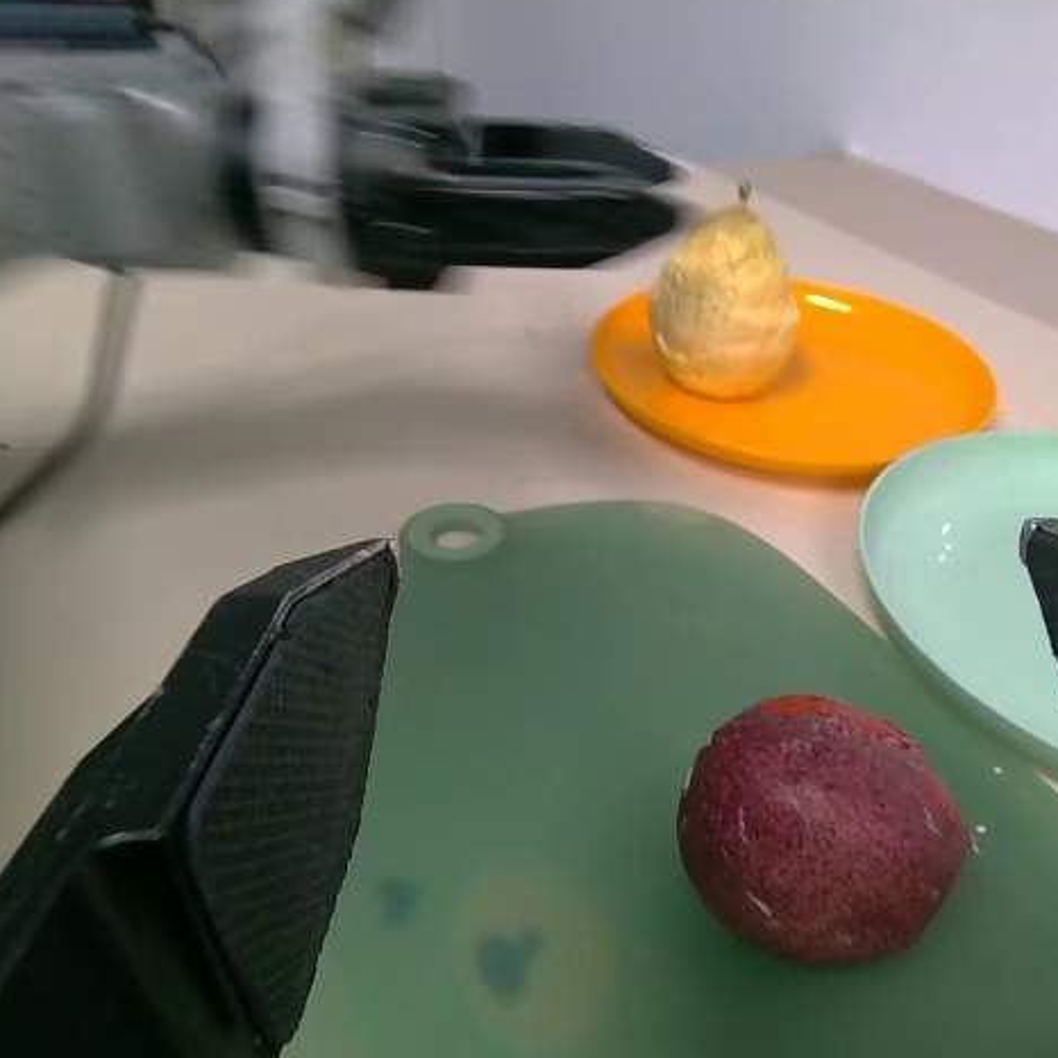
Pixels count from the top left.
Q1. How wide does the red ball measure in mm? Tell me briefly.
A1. Close to 62 millimetres.

